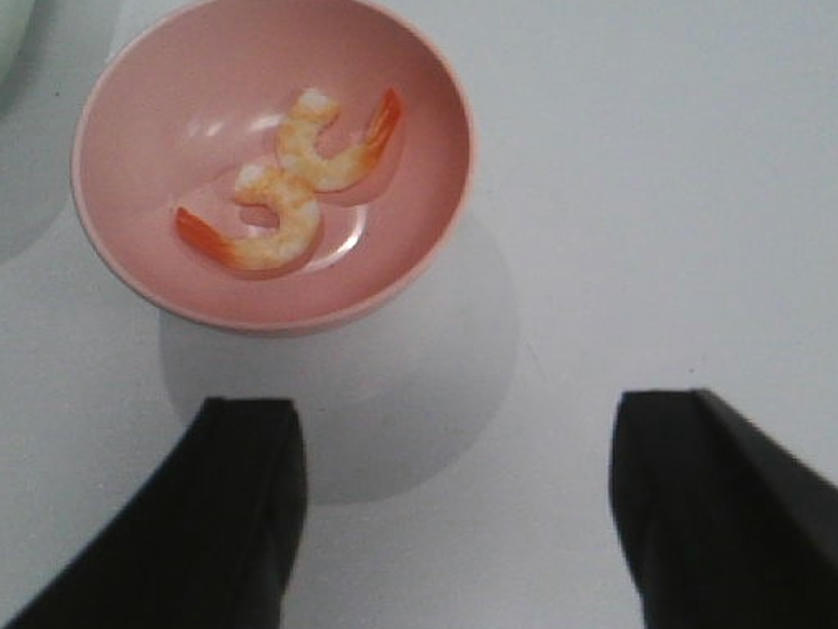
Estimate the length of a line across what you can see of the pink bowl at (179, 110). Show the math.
Real span: about 13.1 cm
Edge pixels: (76, 136), (470, 180)
Span in the image = sqrt((470 - 76)^2 + (180 - 136)^2) = 396 px
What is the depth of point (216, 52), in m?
0.309
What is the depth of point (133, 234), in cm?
28.2
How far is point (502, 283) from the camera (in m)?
0.325
